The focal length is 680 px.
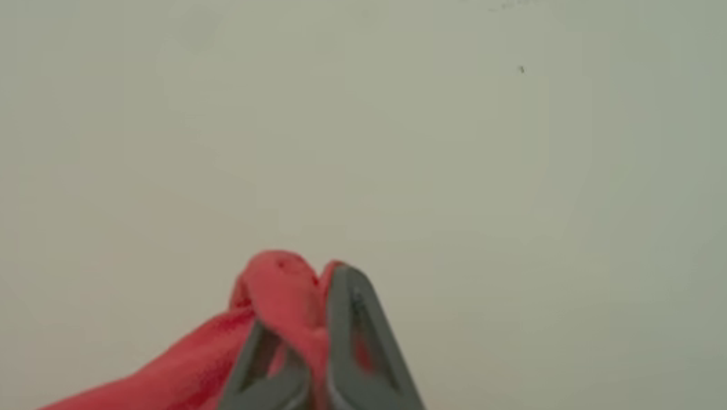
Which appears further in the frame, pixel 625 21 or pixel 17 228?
pixel 17 228

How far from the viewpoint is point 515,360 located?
250 millimetres

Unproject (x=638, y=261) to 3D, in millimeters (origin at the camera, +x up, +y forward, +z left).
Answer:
(-20, 242, -97)

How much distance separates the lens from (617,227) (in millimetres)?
241

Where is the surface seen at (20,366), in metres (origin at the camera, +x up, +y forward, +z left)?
(-0.067, 0.271, 0.142)

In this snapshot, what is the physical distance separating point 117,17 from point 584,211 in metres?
0.181

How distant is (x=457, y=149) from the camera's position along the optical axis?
0.798ft

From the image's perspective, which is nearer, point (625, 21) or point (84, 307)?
point (625, 21)

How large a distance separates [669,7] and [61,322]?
25.1 cm

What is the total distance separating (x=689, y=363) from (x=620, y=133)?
88mm

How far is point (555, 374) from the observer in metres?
0.250

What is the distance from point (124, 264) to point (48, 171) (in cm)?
4.5

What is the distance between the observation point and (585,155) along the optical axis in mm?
239

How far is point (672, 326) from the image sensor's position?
0.243m

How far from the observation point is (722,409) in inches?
9.65

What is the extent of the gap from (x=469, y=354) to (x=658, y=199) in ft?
0.282

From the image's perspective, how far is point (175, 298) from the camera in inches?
10.26

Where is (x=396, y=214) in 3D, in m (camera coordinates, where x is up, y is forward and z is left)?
(-0.004, 0.248, -0.012)

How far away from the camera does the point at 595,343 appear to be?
24.7 cm

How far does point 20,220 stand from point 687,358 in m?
0.259
